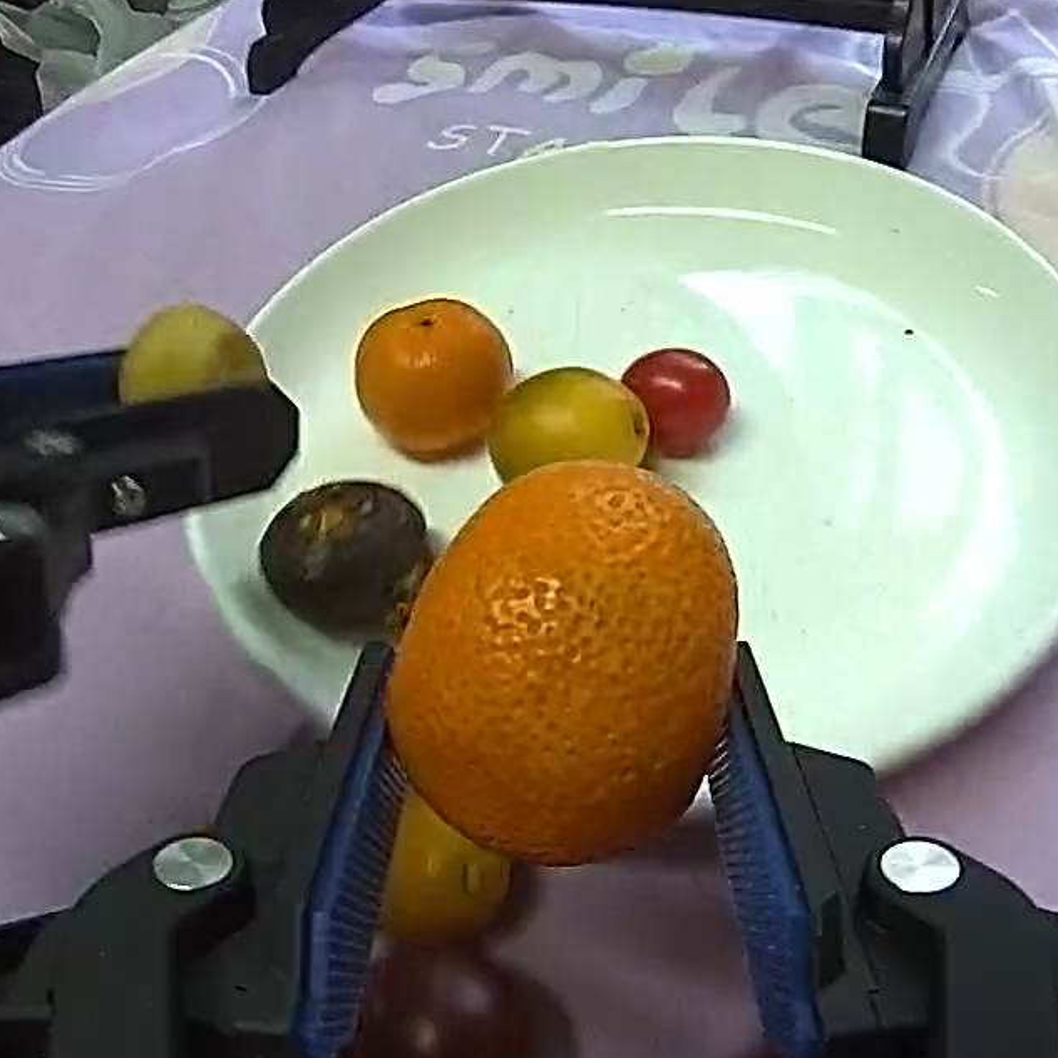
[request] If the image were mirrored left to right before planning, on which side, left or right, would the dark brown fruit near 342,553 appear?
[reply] Right.
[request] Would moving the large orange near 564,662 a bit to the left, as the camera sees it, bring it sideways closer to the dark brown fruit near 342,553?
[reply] Yes.
